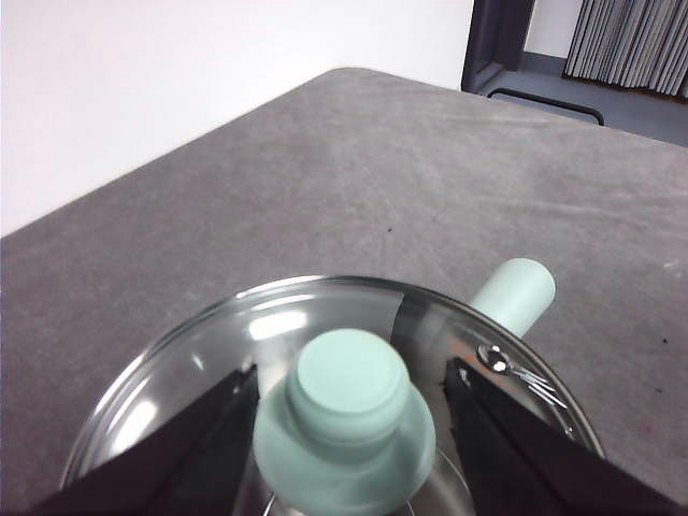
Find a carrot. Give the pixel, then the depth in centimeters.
I can't find the carrot in this picture.
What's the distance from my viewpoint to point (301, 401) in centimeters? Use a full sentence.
Point (301, 401) has a depth from the camera of 11.8 cm.
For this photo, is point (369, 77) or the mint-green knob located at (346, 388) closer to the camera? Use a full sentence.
Out of point (369, 77) and the mint-green knob located at (346, 388), closest to the camera is the mint-green knob located at (346, 388).
